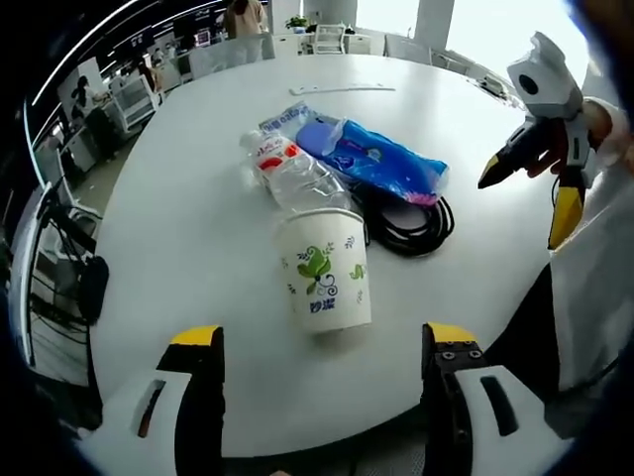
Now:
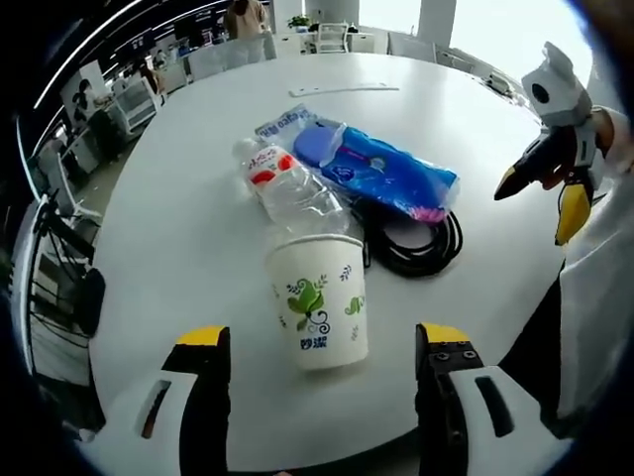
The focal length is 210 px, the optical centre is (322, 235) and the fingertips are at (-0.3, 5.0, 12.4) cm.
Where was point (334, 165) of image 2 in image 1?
[335, 154]
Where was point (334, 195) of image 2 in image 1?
[336, 179]
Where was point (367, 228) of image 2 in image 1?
[365, 211]
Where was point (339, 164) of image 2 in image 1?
[340, 154]
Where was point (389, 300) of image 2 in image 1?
[388, 277]
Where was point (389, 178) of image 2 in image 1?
[385, 167]
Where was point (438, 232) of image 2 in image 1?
[431, 216]
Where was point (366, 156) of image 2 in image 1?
[363, 147]
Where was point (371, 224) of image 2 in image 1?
[370, 208]
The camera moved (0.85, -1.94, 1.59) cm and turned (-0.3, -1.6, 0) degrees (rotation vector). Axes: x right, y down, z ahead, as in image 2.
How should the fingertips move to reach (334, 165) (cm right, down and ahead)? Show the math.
Match in image 1: (335, 154)
Lens distortion: too large to triangulate
Estimated depth ≈ 20.0 cm
Right of the camera ≈ 1.1 cm
Down from the camera ≈ -7.0 cm
Offset = (right, down, depth) - fingertips = (1.1, -7.0, 20.0) - (-0.3, 5.0, 12.4) = (1.4, -12.0, 7.6) cm
Would the fingertips close on that exact spot? no
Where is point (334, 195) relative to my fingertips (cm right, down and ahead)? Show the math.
Match in image 1: (336, 179)
Lens distortion: too large to triangulate
Estimated depth ≈ 17.6 cm
Right of the camera = (x - centre x) · depth / focal length = (334 - 322) · 17.6 / 210 = 1.0 cm
Down from the camera = (y - centre y) · depth / focal length = (195 - 235) · 17.6 / 210 = -3.4 cm
Offset = (right, down, depth) - fingertips = (1.0, -3.4, 17.6) - (-0.3, 5.0, 12.4) = (1.3, -8.4, 5.2) cm
Would the fingertips close on that exact spot? no
